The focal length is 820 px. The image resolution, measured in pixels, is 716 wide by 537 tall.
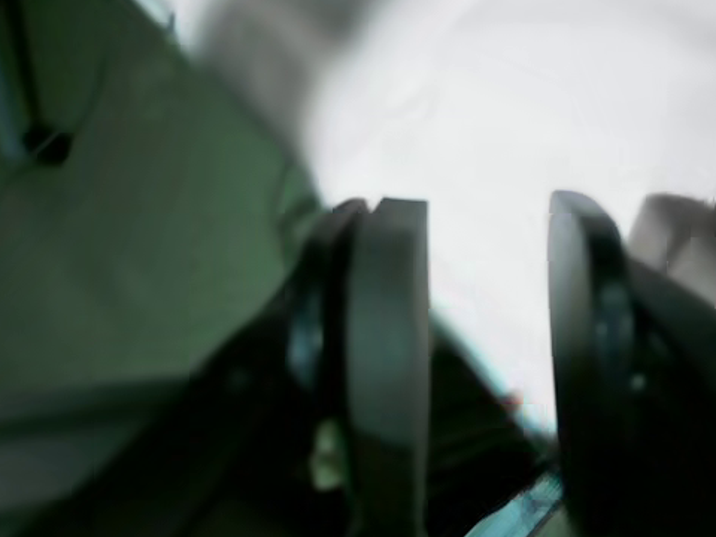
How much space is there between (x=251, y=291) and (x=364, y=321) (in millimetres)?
1174

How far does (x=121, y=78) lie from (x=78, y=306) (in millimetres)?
383

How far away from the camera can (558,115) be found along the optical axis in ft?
0.71

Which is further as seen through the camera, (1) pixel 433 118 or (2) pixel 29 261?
(2) pixel 29 261

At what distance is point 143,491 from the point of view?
7.1 centimetres

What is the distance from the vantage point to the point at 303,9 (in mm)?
262

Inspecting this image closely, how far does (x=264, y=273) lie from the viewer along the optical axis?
1.24 m

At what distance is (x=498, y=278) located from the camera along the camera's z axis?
22.6cm

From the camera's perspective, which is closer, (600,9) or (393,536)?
(393,536)

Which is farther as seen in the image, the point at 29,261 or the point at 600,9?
the point at 29,261

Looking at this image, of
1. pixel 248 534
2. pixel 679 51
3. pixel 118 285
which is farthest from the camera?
pixel 118 285

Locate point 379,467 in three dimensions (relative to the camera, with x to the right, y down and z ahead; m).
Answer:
(0.003, 0.022, 0.092)

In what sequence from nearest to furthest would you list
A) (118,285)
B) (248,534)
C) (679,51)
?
(248,534) → (679,51) → (118,285)

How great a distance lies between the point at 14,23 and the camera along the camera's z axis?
5.060ft

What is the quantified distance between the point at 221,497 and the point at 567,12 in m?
0.18

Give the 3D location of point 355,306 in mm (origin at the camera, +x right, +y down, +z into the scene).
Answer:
(0, 4, 90)

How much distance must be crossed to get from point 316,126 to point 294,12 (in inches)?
1.48

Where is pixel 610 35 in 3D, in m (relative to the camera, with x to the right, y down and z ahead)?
(0.067, -0.062, 0.210)

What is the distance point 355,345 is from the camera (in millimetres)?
89

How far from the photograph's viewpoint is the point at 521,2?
223 mm

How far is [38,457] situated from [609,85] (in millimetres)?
183

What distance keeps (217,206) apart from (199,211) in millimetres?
35

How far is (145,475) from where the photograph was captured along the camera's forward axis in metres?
0.07
